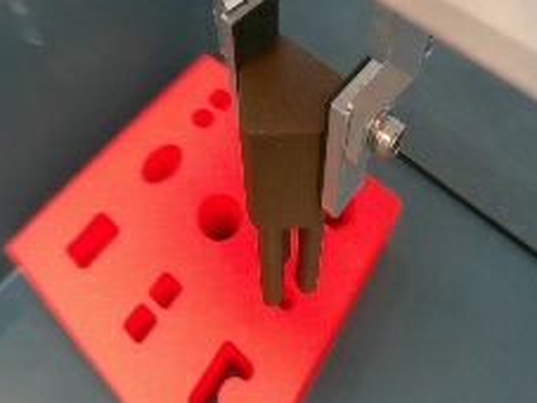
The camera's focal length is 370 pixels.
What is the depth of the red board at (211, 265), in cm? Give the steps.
Actual size: about 22.7 cm
Edge pixels: (101, 155), (315, 369)
Apparent size = sqrt((315 - 101)^2 + (369 - 155)^2) = 303 px
Depth = focal length * actual size / apparent size = 370 * 22.7 / 303 = 27.7 cm
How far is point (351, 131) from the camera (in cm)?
11.1
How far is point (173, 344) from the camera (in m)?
0.257
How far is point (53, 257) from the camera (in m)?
0.281
